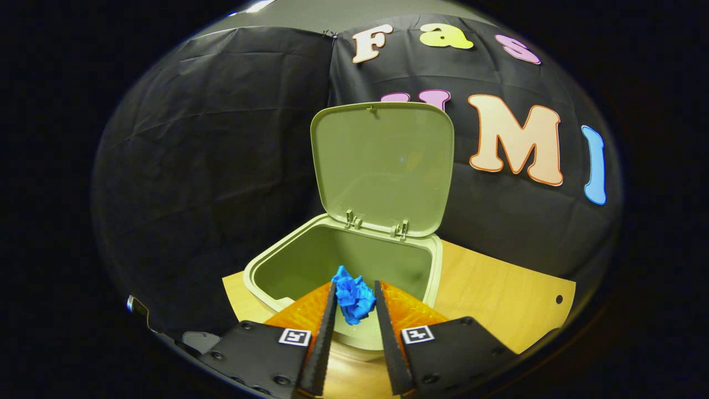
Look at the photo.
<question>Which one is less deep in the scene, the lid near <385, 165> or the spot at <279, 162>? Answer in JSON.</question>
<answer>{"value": "lid near <385, 165>"}</answer>
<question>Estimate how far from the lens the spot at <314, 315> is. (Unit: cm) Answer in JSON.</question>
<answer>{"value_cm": 9.1}</answer>
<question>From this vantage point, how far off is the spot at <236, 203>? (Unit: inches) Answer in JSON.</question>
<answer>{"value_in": 25.0}</answer>
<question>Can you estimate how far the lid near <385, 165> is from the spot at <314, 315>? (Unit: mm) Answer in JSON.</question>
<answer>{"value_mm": 203}</answer>
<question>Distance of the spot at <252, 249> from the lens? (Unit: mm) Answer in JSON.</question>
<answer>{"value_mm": 725}</answer>
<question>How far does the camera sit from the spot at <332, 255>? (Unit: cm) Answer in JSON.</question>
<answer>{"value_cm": 33.2}</answer>
